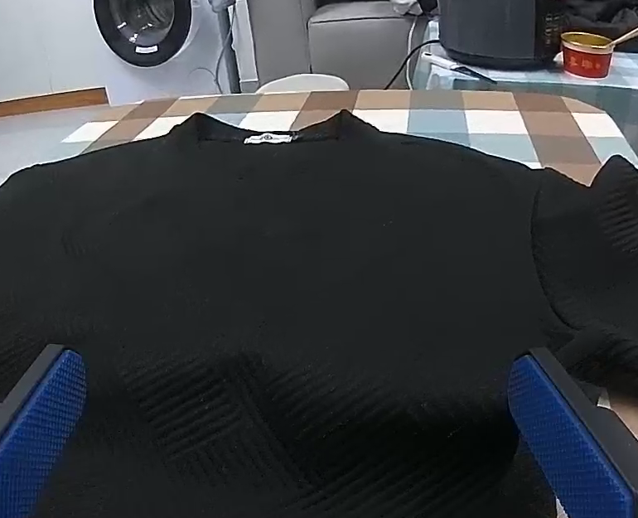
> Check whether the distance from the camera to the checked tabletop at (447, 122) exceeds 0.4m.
Yes.
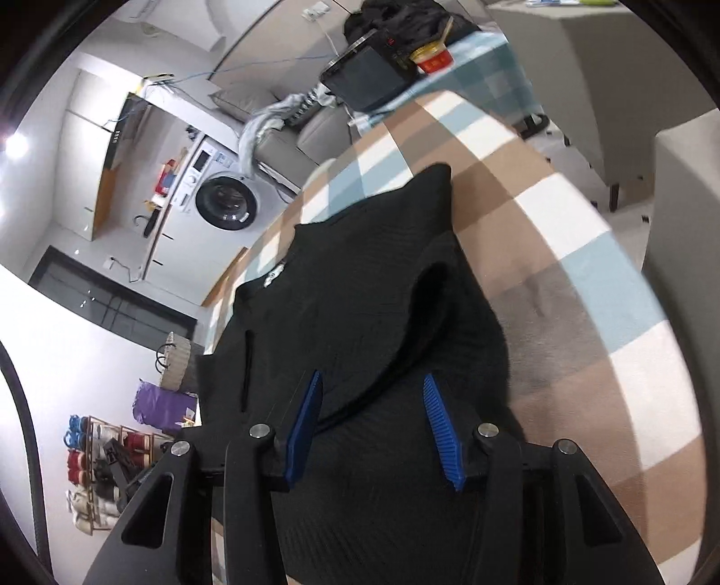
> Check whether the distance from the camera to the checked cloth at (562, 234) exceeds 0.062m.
Yes.
